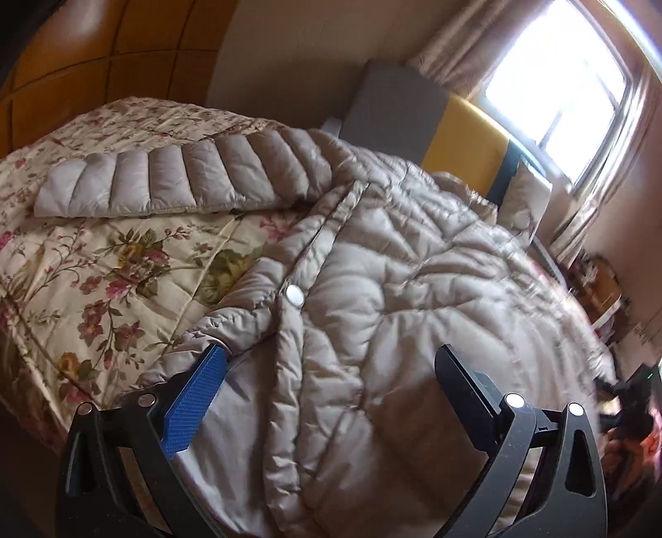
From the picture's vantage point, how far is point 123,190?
185 millimetres

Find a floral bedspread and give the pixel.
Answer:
[103,265]

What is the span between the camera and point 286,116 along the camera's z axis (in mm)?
1168

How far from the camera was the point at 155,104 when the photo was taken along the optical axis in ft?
1.319

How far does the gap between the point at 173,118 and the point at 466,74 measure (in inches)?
49.56

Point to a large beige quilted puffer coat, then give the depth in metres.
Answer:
(393, 282), 0.194 metres

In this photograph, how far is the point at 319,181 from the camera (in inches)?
10.44

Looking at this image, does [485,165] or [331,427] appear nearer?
[331,427]

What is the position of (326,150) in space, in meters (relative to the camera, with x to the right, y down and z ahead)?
(-0.006, -0.148, 0.282)

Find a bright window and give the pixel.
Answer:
[558,74]

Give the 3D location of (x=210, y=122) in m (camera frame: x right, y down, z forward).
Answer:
(-0.240, -0.300, 0.401)

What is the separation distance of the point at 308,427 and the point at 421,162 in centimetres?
112.7

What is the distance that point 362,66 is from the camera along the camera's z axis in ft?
3.131

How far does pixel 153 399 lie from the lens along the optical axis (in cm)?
6.2

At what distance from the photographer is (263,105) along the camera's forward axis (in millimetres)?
1144

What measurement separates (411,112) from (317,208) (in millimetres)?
974

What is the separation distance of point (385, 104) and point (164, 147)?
0.954m

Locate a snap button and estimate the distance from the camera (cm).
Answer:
[295,295], 15.8 cm

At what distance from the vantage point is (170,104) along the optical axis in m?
0.425

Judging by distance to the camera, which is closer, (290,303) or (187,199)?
(290,303)

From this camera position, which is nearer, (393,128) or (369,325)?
(369,325)
